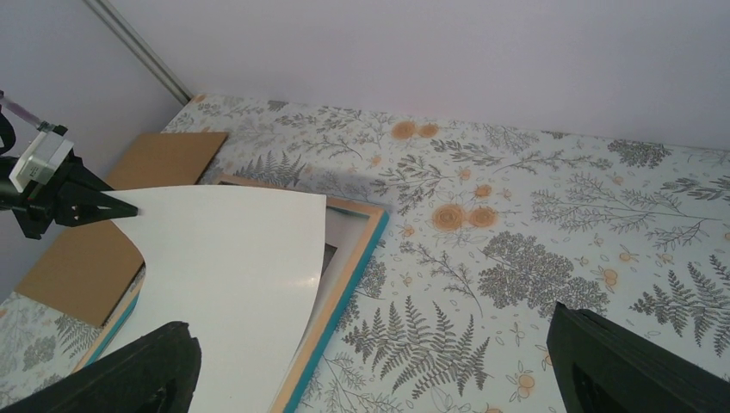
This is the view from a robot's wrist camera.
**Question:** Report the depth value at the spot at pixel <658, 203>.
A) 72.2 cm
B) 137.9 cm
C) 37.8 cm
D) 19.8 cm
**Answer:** C)

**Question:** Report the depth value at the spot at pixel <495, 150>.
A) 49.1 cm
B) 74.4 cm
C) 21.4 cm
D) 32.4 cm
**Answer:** A)

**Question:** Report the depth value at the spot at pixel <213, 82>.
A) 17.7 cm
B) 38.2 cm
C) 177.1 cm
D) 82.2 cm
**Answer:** D)

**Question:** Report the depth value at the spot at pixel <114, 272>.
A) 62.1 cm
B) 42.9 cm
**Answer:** A)

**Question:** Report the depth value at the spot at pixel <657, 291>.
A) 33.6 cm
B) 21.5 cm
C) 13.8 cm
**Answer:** A)

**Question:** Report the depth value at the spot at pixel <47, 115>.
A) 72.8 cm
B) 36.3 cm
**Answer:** A)

